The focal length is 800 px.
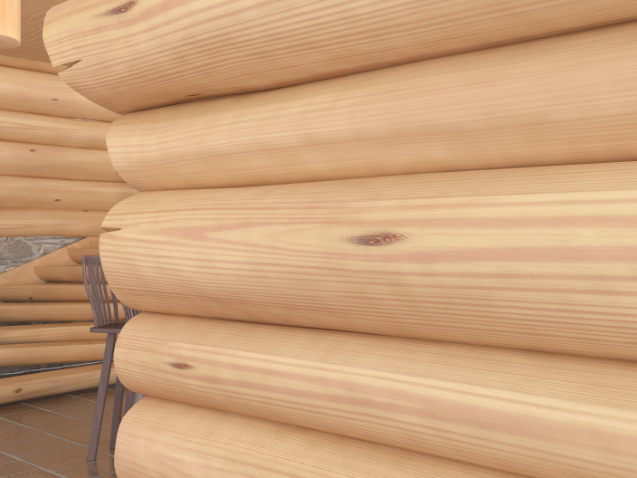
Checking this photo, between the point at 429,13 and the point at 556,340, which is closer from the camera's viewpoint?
the point at 556,340

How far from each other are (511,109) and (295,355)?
951mm

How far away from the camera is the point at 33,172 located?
8.70 metres

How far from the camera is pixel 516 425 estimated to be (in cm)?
180

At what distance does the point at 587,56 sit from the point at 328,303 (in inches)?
37.4

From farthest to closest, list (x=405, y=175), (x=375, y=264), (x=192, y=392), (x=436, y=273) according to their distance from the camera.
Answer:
(x=192, y=392) → (x=405, y=175) → (x=375, y=264) → (x=436, y=273)

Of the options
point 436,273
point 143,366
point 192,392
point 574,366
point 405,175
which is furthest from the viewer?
point 143,366

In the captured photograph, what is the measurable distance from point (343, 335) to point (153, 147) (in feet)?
3.64

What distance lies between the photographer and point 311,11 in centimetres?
223

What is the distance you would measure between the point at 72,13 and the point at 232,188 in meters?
1.06

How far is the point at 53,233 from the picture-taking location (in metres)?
8.87

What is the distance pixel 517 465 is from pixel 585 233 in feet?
1.92

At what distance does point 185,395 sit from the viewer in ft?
8.96

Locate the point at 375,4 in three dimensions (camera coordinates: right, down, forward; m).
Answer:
(0.15, -0.61, 2.07)

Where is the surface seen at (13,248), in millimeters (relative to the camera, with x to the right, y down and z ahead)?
(-3187, 96, 8633)

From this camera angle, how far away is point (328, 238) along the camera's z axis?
218 centimetres

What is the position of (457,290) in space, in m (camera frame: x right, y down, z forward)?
(0.33, 0.12, 1.89)

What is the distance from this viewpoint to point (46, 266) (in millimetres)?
8744

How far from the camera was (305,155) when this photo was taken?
2.45m

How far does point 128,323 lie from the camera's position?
3024 mm

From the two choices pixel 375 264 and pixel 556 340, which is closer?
pixel 556 340

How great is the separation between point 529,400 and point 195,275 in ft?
3.96

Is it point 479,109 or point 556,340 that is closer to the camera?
point 556,340
